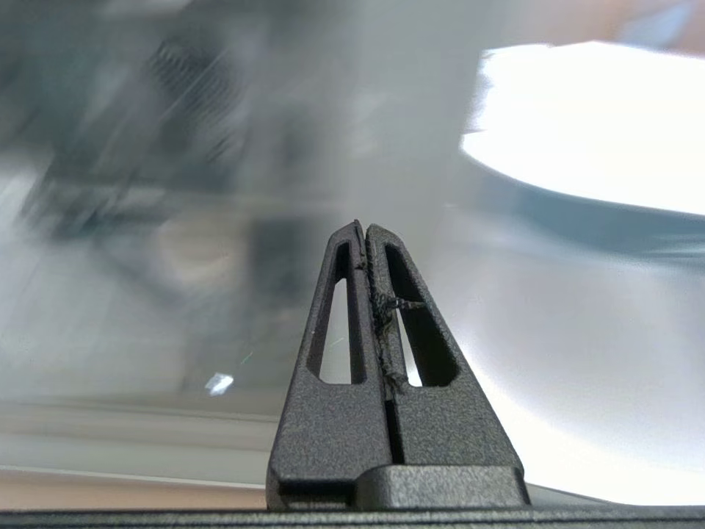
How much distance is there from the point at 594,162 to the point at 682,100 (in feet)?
0.439

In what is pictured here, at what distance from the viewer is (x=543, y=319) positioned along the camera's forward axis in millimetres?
560

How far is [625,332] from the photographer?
552 millimetres

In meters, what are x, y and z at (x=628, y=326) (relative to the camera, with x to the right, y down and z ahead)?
(0.311, 0.070, 0.558)

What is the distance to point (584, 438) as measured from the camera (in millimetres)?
455

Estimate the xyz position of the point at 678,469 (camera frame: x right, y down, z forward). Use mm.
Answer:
(287, 180, 437)

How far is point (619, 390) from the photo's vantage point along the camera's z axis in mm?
497

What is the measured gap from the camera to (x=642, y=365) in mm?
521

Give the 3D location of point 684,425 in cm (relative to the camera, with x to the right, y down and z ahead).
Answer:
(31.4, 15.3, 47.1)

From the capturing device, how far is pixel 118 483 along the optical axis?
14.39 inches

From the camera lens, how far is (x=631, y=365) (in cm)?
52.1

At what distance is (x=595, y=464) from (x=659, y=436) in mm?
75

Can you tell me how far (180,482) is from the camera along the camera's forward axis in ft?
1.136

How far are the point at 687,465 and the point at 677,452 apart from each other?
0.012 metres

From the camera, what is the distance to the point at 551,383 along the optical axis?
498 millimetres
